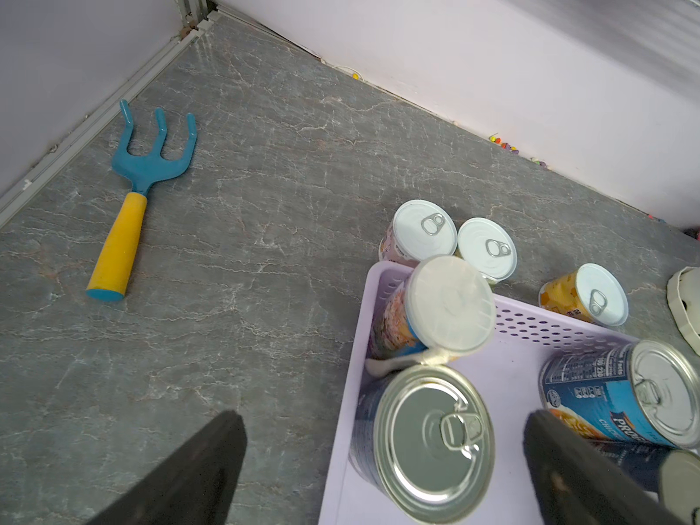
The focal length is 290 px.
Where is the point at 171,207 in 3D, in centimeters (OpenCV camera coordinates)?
(-19.0, -5.6, 34.0)

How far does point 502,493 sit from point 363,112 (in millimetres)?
485

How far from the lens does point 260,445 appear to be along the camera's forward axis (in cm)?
26.8

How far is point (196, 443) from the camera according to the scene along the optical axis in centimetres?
8.8

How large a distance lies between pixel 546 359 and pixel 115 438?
0.435m

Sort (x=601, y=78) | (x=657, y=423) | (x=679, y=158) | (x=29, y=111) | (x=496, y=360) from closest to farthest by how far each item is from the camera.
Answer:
(x=657, y=423), (x=496, y=360), (x=29, y=111), (x=601, y=78), (x=679, y=158)

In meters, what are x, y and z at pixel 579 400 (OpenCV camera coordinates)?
(0.231, 0.130, 0.276)

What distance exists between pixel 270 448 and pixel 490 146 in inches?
20.12

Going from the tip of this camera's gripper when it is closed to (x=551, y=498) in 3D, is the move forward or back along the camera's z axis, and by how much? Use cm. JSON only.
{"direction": "back", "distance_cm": 2.1}

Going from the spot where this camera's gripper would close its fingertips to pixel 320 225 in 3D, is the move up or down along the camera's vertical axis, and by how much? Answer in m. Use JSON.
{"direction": "up", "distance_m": 0.092}

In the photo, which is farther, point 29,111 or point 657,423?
point 29,111

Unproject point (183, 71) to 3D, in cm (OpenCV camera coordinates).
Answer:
(-22.1, -24.1, 41.9)

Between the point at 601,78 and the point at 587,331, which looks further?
the point at 601,78

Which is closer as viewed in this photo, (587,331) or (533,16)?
(587,331)

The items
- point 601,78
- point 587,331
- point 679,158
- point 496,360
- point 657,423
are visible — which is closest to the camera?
point 657,423

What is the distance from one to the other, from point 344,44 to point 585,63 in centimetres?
36.5

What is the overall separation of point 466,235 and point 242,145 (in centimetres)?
29.7

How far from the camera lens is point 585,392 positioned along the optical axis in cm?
27.0

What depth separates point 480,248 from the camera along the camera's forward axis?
0.322m

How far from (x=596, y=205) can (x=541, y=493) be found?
57.9 cm

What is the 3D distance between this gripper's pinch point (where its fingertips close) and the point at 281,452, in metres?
0.214

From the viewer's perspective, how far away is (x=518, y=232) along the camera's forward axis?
1.383 feet

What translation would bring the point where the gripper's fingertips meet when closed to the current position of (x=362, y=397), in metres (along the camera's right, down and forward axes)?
(0.001, 0.045, 0.124)

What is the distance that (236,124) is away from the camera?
0.400 m

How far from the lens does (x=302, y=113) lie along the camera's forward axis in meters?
0.431

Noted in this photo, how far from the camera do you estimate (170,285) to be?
0.308 meters

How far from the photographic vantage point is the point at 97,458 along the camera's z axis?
0.249 meters
